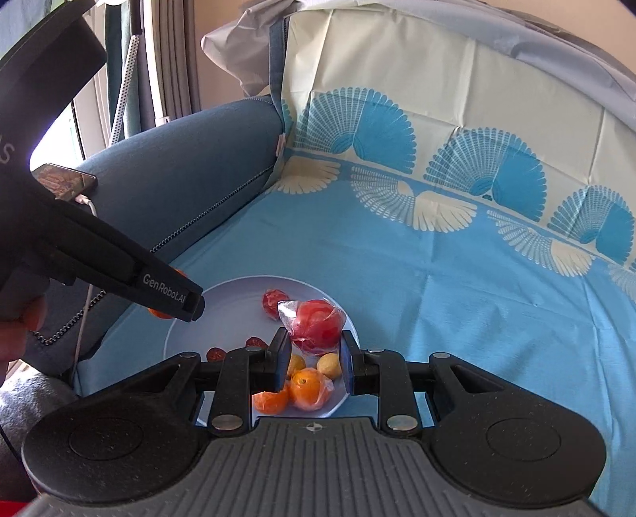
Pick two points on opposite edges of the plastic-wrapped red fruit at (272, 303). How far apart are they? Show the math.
Real size ~ 3.1 cm
Opposite edges: (267, 314), (279, 290)
Size in the image = sqrt((279 - 267)**2 + (314 - 290)**2) = 27 px
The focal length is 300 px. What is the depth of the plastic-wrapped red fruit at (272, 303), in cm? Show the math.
Depth = focal length * real size / size in the image = 300 * 3.1 / 27 = 34.4 cm
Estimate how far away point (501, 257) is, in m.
0.44
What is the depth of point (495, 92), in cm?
42.7
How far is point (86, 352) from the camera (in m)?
0.25
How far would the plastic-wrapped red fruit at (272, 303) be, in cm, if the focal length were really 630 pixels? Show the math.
Depth = focal length * real size / size in the image = 630 * 3.1 / 27 = 72.3 cm
